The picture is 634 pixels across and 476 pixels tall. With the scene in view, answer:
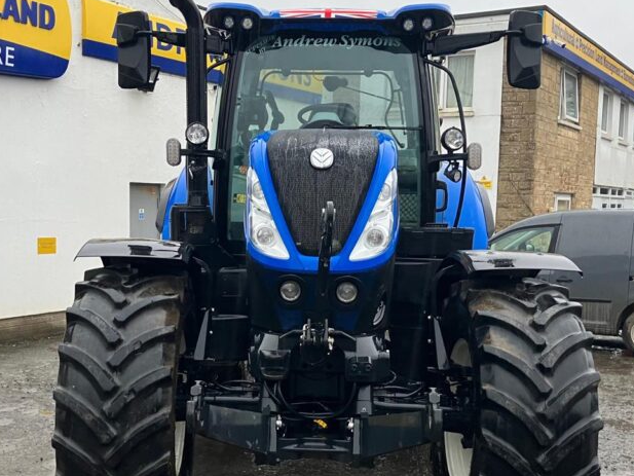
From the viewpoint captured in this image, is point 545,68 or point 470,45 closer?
point 470,45

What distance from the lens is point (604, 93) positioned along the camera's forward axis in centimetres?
2497

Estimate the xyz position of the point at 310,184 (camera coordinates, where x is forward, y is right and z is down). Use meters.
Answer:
(3.97, -0.03, -0.24)

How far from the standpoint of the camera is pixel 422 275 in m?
4.58

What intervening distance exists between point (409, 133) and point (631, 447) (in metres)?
3.25

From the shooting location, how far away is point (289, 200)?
3967 millimetres

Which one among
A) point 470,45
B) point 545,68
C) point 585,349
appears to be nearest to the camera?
point 585,349

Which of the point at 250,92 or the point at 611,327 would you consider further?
the point at 611,327

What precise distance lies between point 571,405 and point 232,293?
1.78 meters

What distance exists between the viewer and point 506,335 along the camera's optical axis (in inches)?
153

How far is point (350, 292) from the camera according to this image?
3.94 metres

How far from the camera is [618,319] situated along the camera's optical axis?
10.8m

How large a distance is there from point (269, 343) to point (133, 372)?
0.62 m

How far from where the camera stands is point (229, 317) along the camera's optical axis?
444cm

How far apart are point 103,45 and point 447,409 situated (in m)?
8.69

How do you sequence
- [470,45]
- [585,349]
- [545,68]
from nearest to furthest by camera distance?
[585,349]
[470,45]
[545,68]

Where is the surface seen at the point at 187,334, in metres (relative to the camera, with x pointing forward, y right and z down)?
(4.52, -0.67, 0.50)

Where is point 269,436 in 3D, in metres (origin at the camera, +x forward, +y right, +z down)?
(3.86, -0.21, 0.88)

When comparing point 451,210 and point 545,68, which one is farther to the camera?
point 545,68

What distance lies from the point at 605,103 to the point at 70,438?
23896 mm

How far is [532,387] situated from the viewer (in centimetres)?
371

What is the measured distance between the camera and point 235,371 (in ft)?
17.7

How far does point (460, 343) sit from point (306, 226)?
1.14m
